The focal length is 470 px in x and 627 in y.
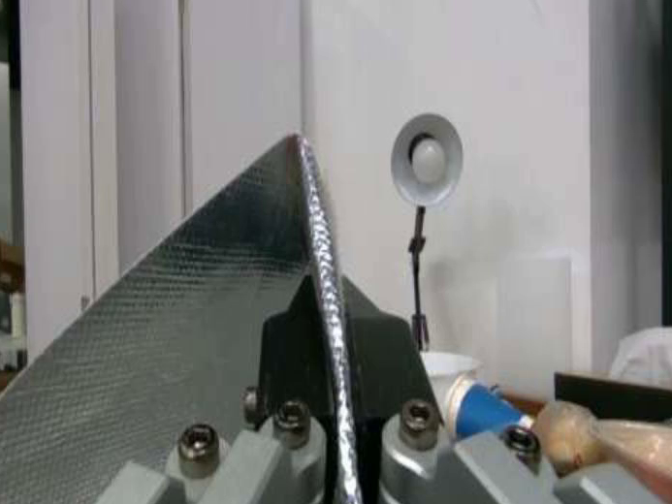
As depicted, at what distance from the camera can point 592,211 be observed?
35.76 inches

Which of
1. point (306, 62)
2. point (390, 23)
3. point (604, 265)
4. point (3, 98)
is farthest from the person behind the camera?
point (3, 98)

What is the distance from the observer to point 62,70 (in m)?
1.122

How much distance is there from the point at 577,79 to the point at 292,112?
0.866 meters

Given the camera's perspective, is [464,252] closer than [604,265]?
No

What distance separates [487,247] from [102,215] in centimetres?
89.8

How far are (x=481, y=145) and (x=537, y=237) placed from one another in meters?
0.207

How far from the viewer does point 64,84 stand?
1117 mm

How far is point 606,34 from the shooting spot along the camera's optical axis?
38.03 inches

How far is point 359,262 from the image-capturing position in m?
1.396

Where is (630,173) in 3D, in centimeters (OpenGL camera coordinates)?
(57.4, 11.3, -99.3)

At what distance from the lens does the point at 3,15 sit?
462.3 centimetres

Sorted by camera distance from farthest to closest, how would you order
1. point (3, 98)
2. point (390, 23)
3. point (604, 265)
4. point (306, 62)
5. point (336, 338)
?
point (3, 98), point (306, 62), point (390, 23), point (604, 265), point (336, 338)

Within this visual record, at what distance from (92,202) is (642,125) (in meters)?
1.214

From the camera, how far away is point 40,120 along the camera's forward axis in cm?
118.6

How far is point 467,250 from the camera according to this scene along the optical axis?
3.650 feet

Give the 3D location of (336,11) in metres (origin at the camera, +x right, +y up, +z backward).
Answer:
(-0.003, 0.556, -1.495)

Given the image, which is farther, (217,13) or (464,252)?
(217,13)

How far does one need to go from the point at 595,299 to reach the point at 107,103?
112.2cm

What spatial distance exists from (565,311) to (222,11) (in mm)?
1143

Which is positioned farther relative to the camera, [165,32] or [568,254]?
[165,32]

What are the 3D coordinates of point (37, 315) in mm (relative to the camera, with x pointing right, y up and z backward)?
(-786, -125, -1154)

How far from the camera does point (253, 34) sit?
4.940ft
